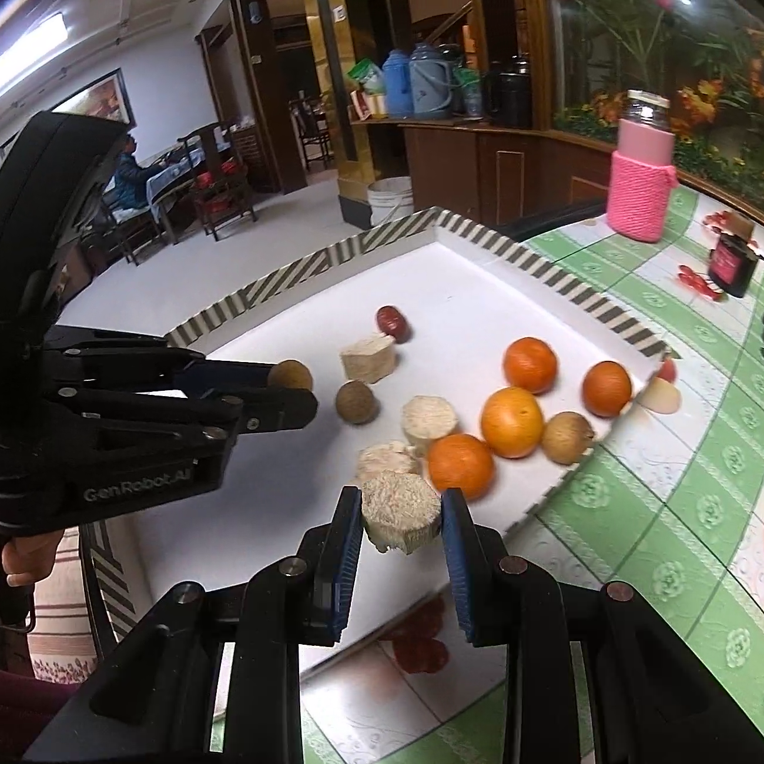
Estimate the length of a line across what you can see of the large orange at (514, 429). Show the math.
Real span ~ 3.3 cm
Edges: (496, 392), (527, 454)
Span in pixels = sqrt((527 - 496)**2 + (454 - 392)**2) = 69 px
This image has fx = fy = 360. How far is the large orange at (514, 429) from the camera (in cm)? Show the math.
Distance = focal length * real span / span in pixels = 360 * 3.3 / 69 = 17.2 cm
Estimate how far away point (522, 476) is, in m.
0.171
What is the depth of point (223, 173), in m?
2.202
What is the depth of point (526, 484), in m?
0.168
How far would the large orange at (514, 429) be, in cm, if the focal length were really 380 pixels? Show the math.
Distance = focal length * real span / span in pixels = 380 * 3.3 / 69 = 18.2 cm
